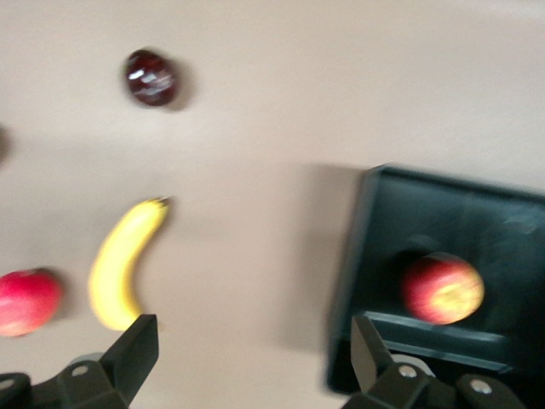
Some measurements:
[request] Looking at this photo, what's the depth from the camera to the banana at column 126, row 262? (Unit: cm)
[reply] around 40.7 cm
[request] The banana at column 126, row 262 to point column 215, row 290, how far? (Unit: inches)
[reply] around 4.6 in
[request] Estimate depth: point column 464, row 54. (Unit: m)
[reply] around 0.364 m
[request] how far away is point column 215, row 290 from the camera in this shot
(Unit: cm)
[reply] around 43.9 cm
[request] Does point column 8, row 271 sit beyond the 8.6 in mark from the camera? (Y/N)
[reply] Y
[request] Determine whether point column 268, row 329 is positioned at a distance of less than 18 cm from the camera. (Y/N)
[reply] N
